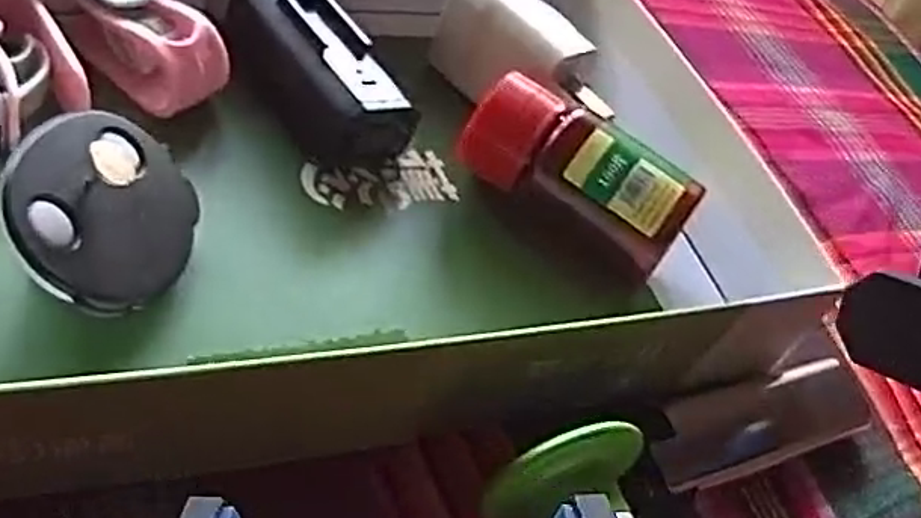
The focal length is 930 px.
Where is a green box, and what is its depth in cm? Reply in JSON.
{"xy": [145, 390], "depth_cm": 13.5}
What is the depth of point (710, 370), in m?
0.206
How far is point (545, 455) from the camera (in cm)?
15.5
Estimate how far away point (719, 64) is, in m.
0.329
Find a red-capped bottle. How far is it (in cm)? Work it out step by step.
Location: (530, 145)
Endpoints: (478, 105), (675, 239)
Size in pixels = √((675 - 478)² + (239 - 105)²) = 238 px
True size ≈ 5.6 cm
Depth = focal length × true size / size in pixels = 930 × 5.6 / 238 = 21.9 cm
